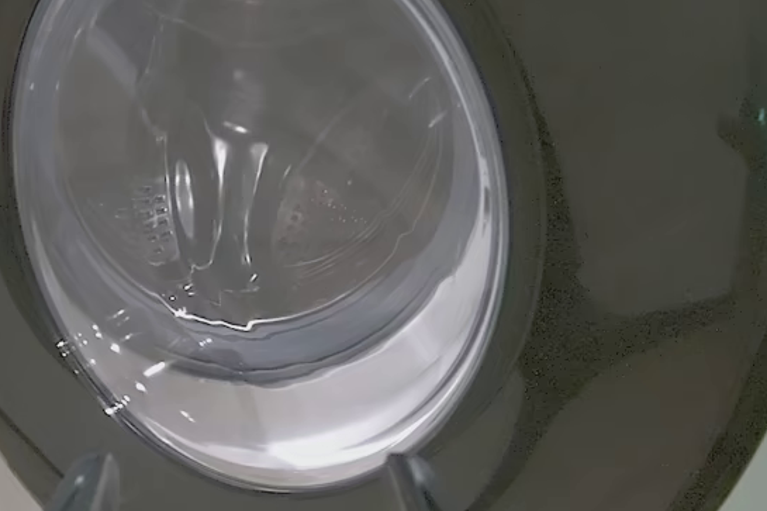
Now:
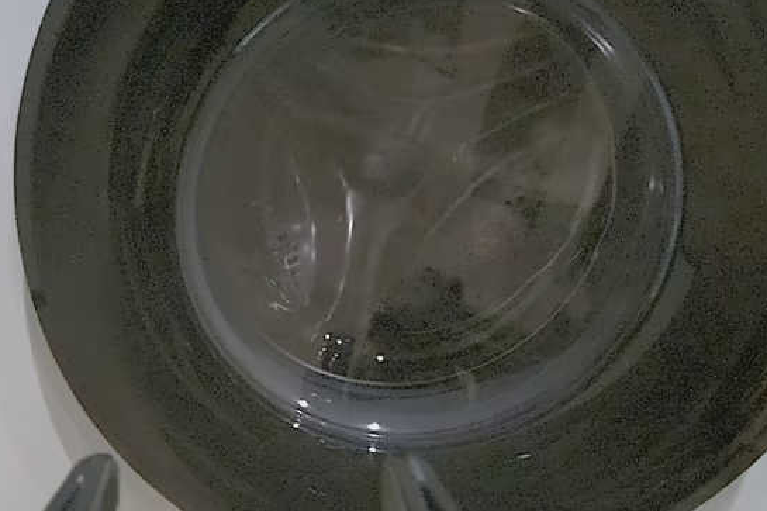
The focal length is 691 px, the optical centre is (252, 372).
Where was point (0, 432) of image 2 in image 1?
out of view
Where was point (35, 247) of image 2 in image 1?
out of view
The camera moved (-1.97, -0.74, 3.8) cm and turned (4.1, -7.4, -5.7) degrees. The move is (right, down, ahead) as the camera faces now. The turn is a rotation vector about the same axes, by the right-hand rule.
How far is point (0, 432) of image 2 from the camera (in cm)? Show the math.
Same point in image 1: out of view, so can't triangulate
Estimated depth: about 54.7 cm
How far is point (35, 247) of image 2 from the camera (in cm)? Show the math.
Same point in image 1: out of view, so can't triangulate
Estimated depth: about 42.3 cm
